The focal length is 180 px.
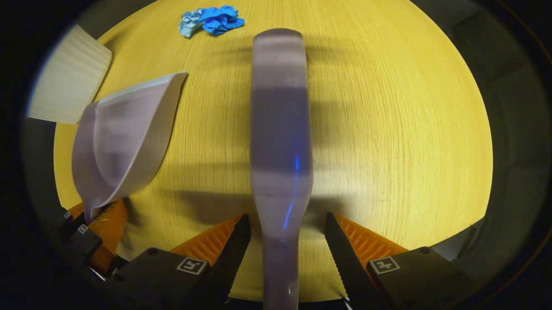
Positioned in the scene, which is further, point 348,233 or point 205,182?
point 205,182

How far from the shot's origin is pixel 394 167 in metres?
0.14

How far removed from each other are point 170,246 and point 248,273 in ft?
0.31

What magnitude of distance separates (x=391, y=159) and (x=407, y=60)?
14.0 centimetres

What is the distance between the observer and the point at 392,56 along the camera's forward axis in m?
0.14

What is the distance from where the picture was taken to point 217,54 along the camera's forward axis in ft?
0.51

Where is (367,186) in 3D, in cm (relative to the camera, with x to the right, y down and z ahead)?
(7.9, 3.1, 13.8)

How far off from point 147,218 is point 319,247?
0.19m

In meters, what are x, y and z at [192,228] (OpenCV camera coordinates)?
(-0.084, 0.084, 0.150)

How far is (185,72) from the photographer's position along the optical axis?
0.15 metres

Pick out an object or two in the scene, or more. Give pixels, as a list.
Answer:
- broom [280, 115]

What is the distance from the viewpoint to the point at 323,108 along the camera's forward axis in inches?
5.65

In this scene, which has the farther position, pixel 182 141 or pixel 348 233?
pixel 182 141

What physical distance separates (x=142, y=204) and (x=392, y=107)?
29.5 centimetres

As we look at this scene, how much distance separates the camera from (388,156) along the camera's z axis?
0.446 ft

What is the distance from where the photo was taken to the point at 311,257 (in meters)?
0.14

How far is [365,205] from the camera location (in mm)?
137
